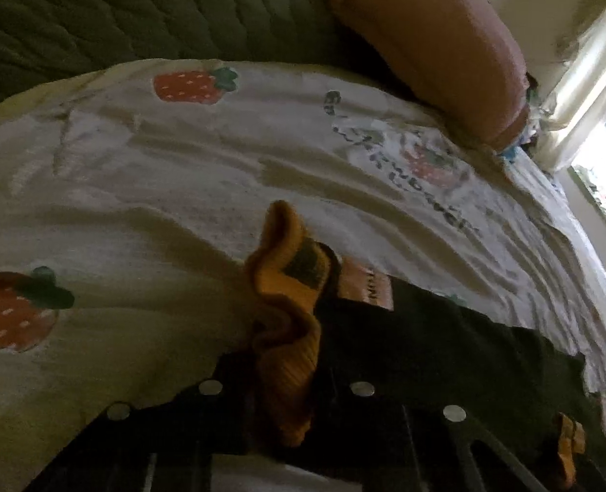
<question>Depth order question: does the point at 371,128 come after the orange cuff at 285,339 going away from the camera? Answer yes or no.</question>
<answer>Yes.</answer>
